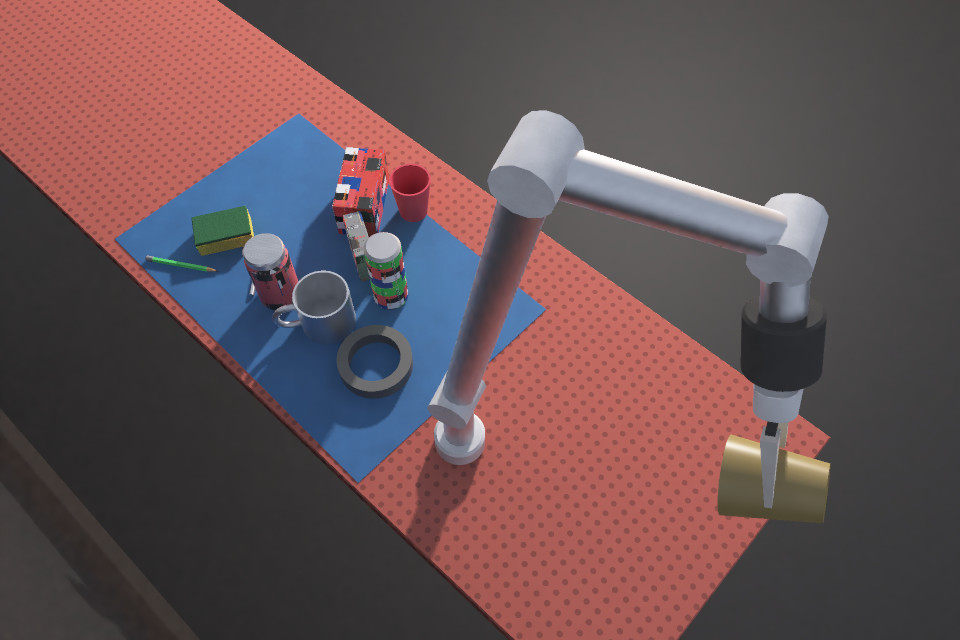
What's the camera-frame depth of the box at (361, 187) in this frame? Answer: 4.3 feet.
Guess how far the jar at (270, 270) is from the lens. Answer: 3.9 feet.
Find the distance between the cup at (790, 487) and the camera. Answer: 2.6 feet.
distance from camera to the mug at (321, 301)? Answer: 4.2 feet.
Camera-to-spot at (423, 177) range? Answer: 4.3 feet.
